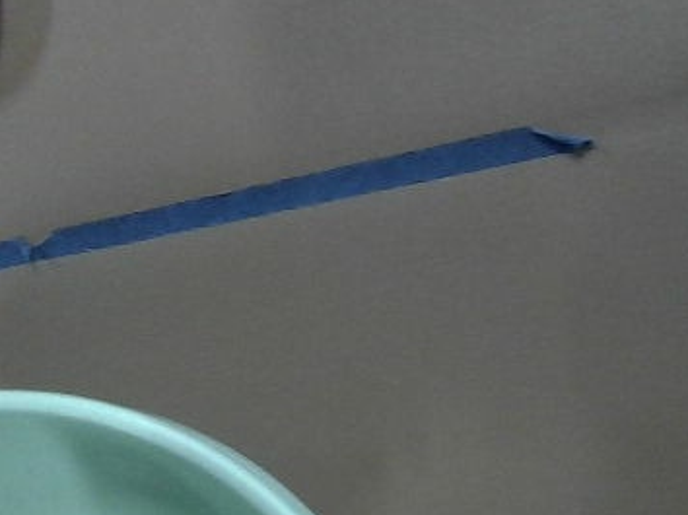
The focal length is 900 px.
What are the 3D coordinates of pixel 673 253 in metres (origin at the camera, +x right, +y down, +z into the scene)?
(0.090, -0.001, 0.247)

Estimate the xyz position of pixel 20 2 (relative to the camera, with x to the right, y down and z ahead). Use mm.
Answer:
(-114, -90, 322)

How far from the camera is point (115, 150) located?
1.008 feet

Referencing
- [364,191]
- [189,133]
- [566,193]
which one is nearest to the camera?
[566,193]

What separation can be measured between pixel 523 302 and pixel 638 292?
0.032 metres

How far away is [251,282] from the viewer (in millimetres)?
289

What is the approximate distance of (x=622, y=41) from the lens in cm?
25.4

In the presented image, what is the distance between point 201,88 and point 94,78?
41 mm

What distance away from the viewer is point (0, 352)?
0.320 metres

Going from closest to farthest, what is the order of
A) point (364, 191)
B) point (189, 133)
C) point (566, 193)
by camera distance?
point (566, 193) → point (364, 191) → point (189, 133)

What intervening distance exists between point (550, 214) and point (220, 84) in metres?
0.115

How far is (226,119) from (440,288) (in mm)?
90

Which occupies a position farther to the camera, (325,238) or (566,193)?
(325,238)

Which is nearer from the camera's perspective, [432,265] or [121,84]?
[432,265]

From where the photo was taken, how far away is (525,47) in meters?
0.263

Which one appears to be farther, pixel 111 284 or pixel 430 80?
pixel 111 284

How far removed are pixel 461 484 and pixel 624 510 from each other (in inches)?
1.83

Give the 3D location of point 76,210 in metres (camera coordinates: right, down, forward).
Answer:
(-0.092, -0.016, 0.311)

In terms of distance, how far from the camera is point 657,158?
9.83 inches

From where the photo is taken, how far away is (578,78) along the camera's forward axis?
258mm

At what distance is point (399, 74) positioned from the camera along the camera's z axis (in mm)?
275

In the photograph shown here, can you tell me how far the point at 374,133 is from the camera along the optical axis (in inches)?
10.91

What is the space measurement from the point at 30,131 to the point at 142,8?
0.060 m
